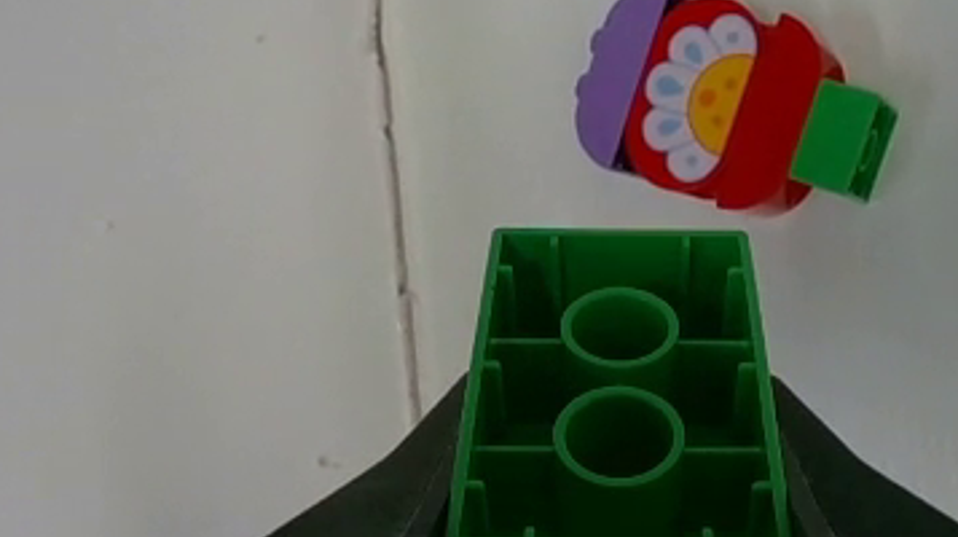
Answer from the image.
[request] Sweeping your gaze up the frame from its lower edge, which would you notice first, the purple plastic toy brick at (623, 41) or the long green lego at (615, 436)?
A. the long green lego
B. the purple plastic toy brick
[reply] A. the long green lego
[request] Does `assert z(the long green lego at (615, 436)) >= z(the purple plastic toy brick at (623, 41))` pass, with z the distance along the camera's optical axis?
A. yes
B. no
[reply] B. no
[request] Viewed upside down, would the long green lego at (615, 436) look higher in the photo than the purple plastic toy brick at (623, 41)?
A. no
B. yes
[reply] B. yes
